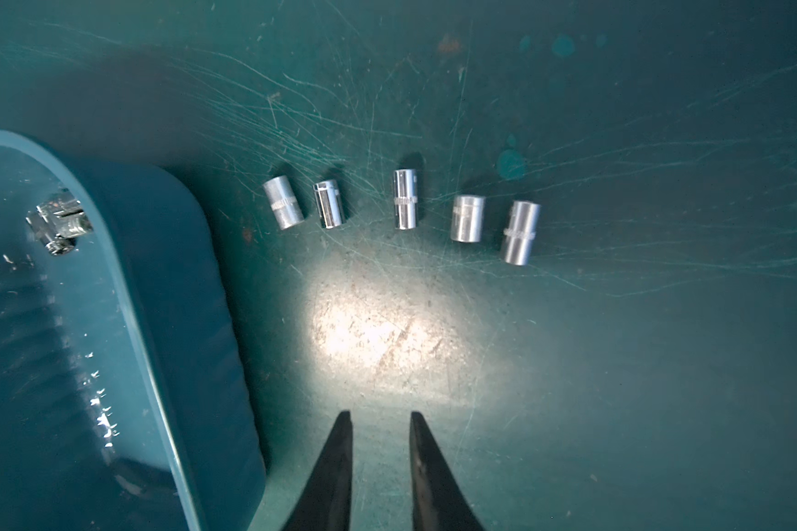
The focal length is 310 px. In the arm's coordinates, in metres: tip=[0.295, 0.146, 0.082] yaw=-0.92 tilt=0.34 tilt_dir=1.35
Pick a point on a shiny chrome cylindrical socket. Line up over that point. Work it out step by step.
Shiny chrome cylindrical socket: at (518, 231)
Going straight down, the gripper lands at: (403, 340)
Error right in the picture ≈ 0.049 m
Error up in the picture ≈ 0.056 m
Picture right, in the arm's axes = (cos(yaw), sin(yaw)) = (cos(-0.92), sin(-0.92)) = (0.606, -0.796)
Picture up, in the arm's axes = (-sin(yaw), cos(yaw)) = (0.796, 0.606)
Move = error right × picture right + error up × picture up = 0.049 × (0.606, -0.796) + 0.056 × (0.796, 0.606) = (0.074, -0.005) m
New position = tip + move = (0.295, 0.146) + (0.074, -0.005) = (0.369, 0.141) m
Distance to move = √(0.074² + (-0.005)²) = 0.074 m
Already lined up (within 0.02 m)? 0.074 ≥ 0.02, so no
